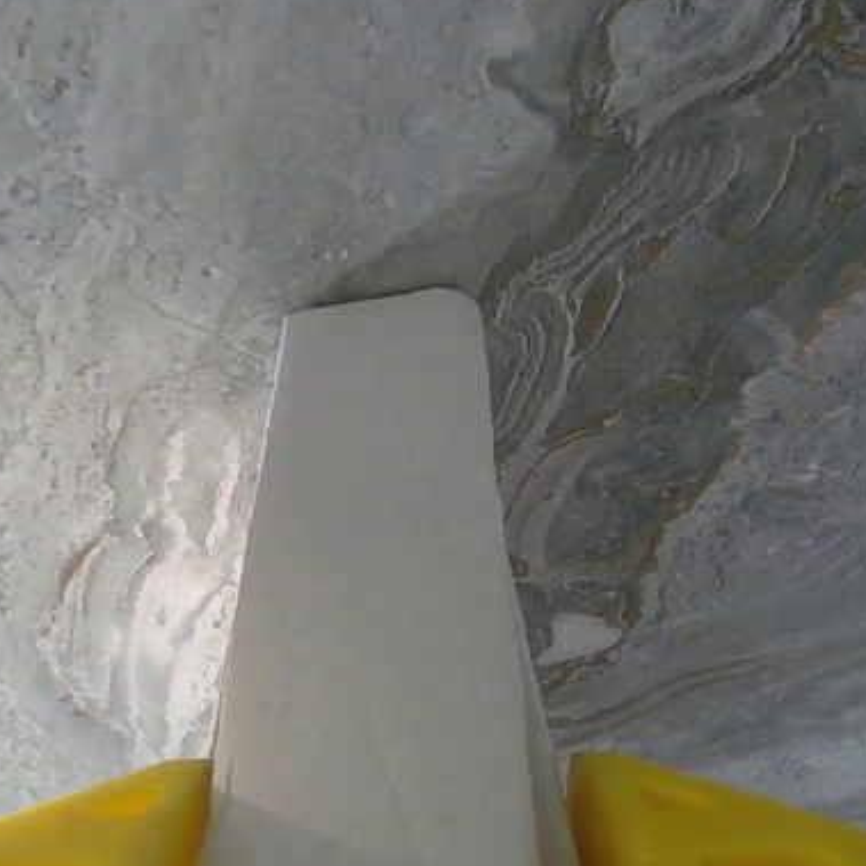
Question: relative position of the box at (378, 693) wrt fingertips in gripper coords
Give it in inches. Tell me briefly.
Answer: 0.0in left, 0.6in up and 0.0in back, gripper frame.

